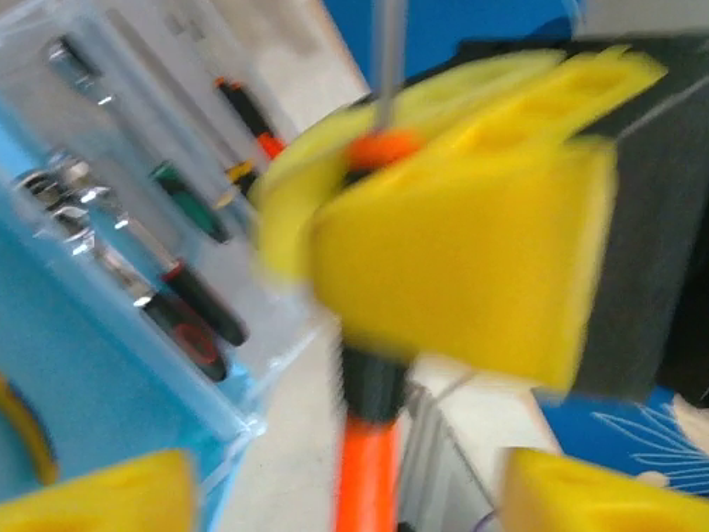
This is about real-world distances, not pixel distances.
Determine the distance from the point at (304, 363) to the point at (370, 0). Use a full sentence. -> The real-world distance between the point at (304, 363) and the point at (370, 0) is approximately 0.379 metres.
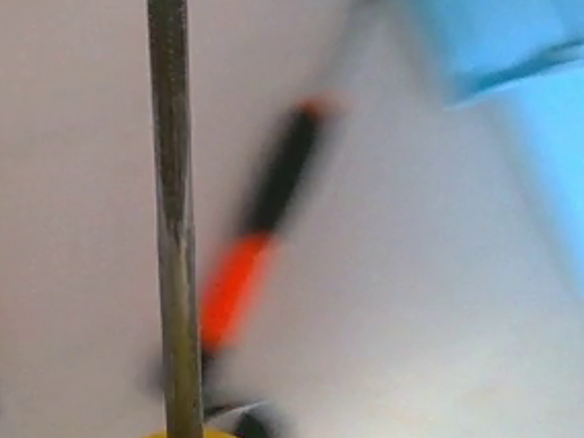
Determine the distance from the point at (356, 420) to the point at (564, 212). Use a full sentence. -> The real-world distance between the point at (356, 420) and the point at (564, 212) is approximately 0.103 metres.
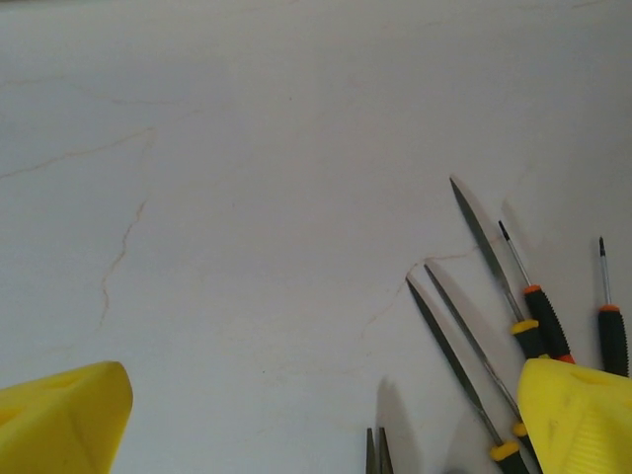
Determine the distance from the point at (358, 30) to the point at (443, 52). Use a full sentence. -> The real-world distance between the point at (358, 30) and the point at (443, 52) is approximately 0.079 metres.
